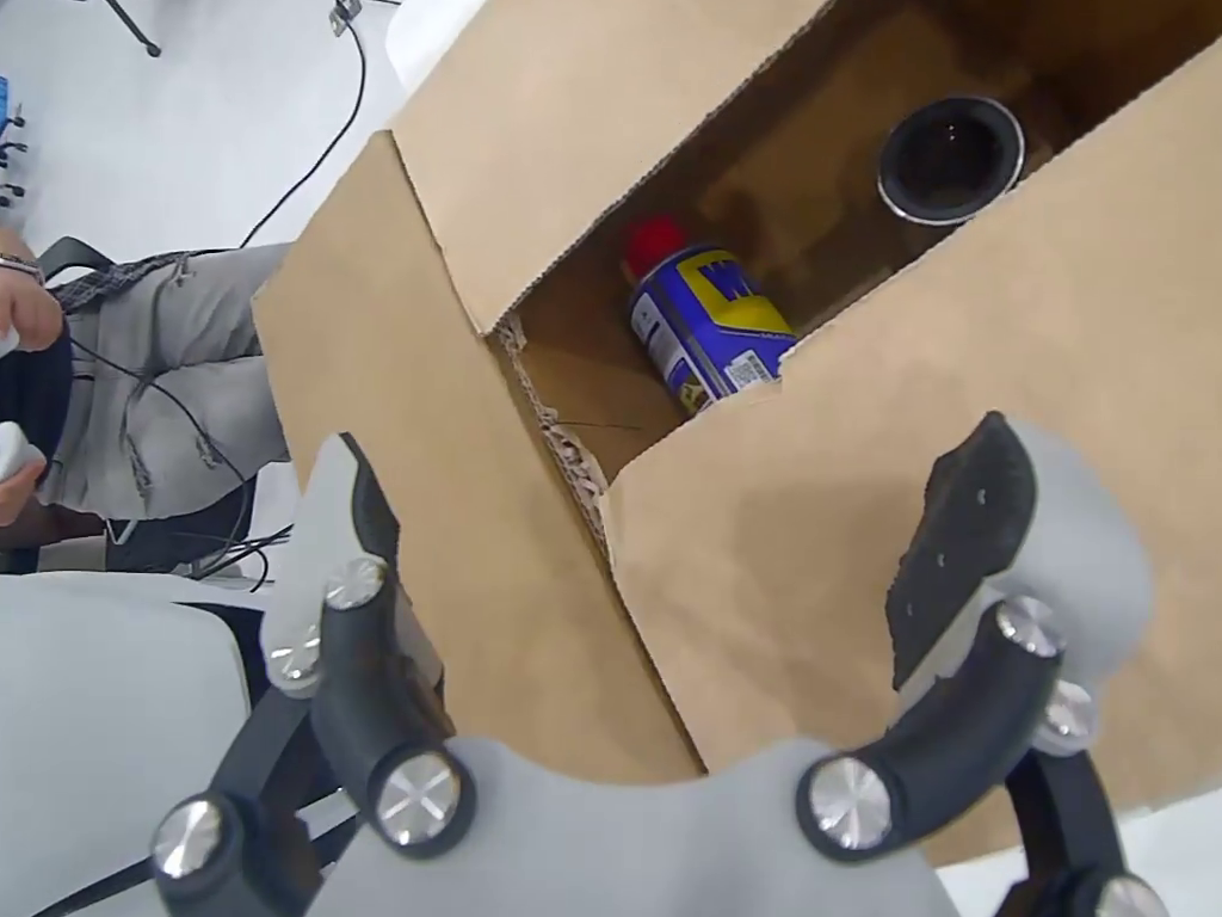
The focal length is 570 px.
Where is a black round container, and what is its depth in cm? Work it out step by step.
Pixel: (948, 155)
Edge pixels: (886, 206), (1011, 112)
Apparent size = sqrt((1011 - 886)^2 + (206 - 112)^2) = 156 px
Physical size: about 5.4 cm
Distance = focal length * physical size / apparent size = 570 * 5.4 / 156 = 19.7 cm
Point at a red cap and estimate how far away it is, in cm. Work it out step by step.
Pixel: (655, 244)
Edge pixels: (623, 262), (678, 223)
Apparent size = sqrt((678 - 623)^2 + (262 - 223)^2) = 67 px
Physical size: about 3.5 cm
Distance = focal length * physical size / apparent size = 570 * 3.5 / 67 = 29.8 cm
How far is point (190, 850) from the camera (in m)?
0.06
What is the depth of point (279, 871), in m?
0.06
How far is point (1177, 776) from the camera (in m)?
0.10
